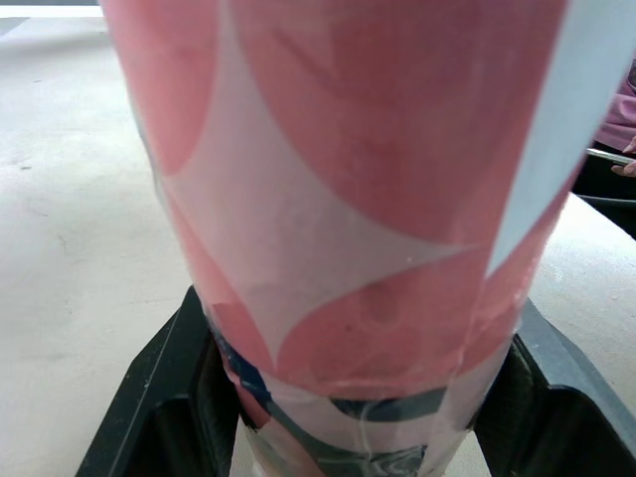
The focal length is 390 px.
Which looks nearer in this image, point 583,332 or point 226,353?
point 226,353

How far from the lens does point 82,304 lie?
0.119 m

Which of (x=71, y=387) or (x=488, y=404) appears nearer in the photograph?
(x=488, y=404)

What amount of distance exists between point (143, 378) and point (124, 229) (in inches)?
3.99

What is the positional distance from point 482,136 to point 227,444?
66 mm

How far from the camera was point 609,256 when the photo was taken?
14.6 cm

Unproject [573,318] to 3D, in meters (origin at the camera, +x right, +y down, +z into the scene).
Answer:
(0.080, 0.025, 0.121)

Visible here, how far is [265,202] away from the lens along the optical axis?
0.051 meters

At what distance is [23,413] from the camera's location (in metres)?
0.092

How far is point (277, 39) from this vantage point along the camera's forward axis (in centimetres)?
4.1

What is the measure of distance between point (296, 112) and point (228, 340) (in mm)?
36

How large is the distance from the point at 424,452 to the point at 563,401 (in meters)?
0.023

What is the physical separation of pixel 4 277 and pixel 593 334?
187 millimetres

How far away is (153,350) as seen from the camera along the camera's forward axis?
66mm

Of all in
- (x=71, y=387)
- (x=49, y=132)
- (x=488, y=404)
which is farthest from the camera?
(x=49, y=132)

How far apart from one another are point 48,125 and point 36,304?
14.8cm

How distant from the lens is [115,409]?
0.059 meters

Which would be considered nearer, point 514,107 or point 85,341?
point 514,107

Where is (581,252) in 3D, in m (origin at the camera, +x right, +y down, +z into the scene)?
(0.100, 0.006, 0.147)

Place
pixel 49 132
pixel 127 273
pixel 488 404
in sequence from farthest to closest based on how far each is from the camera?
pixel 49 132 → pixel 127 273 → pixel 488 404

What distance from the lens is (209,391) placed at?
6.4cm

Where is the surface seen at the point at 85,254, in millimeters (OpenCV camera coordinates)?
(-82, 6, 137)

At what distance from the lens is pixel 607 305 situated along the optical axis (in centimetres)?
12.6
